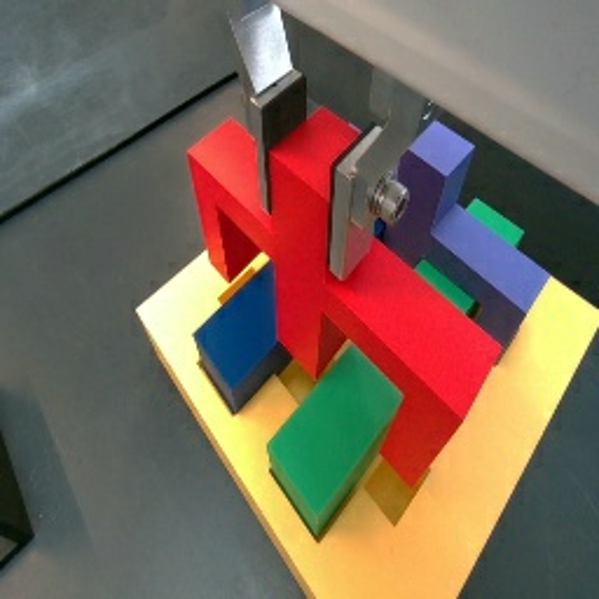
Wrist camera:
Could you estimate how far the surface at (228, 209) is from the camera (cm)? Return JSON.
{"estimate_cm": 18.1}
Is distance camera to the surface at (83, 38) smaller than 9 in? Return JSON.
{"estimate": false}
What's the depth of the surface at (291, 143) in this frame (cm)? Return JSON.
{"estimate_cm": 13.7}
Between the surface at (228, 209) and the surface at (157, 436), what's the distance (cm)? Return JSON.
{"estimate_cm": 15.9}
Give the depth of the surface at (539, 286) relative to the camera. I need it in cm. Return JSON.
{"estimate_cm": 20.4}
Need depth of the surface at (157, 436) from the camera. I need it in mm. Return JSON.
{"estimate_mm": 272}
